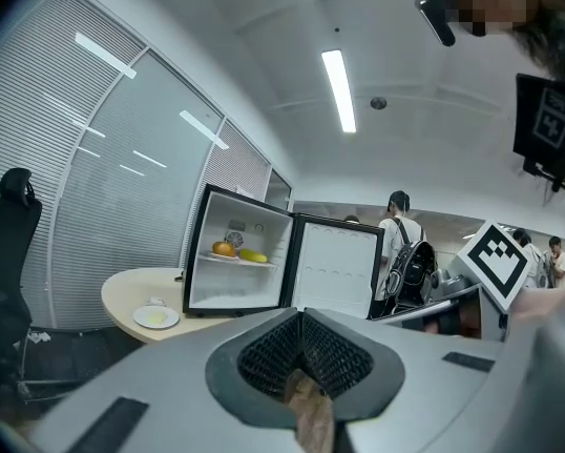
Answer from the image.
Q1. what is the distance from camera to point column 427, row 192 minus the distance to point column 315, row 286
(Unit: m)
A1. About 1.452 m

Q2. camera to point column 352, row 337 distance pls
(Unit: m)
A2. About 0.063 m

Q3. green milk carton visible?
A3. No

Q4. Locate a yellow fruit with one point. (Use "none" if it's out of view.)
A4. column 253, row 256

